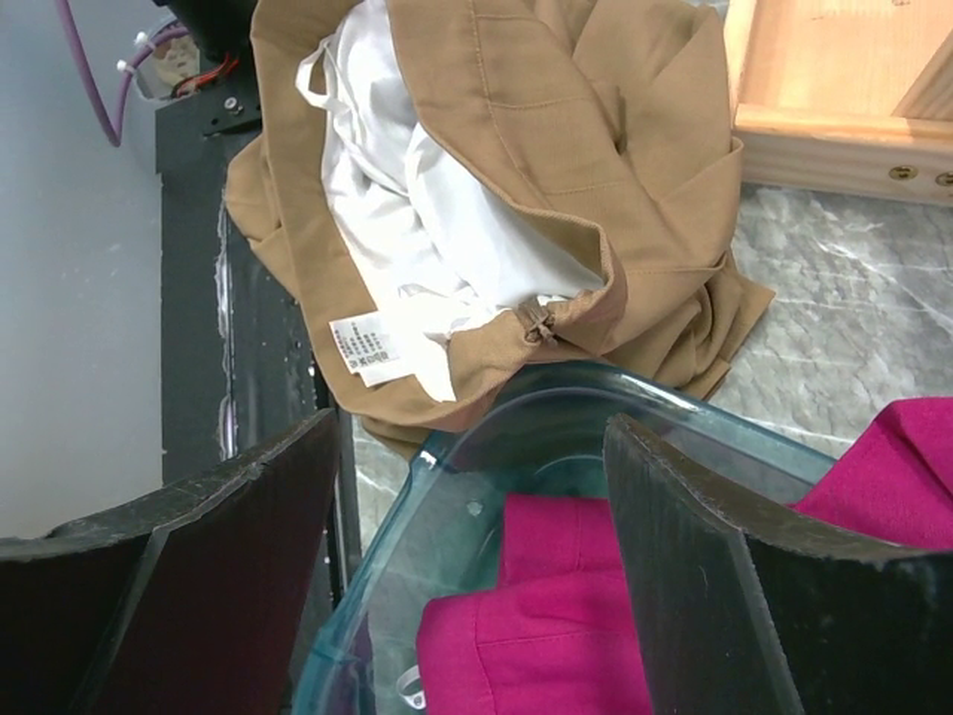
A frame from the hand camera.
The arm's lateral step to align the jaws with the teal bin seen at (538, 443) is 3 centimetres to the right.
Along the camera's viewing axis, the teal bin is 31 centimetres out.
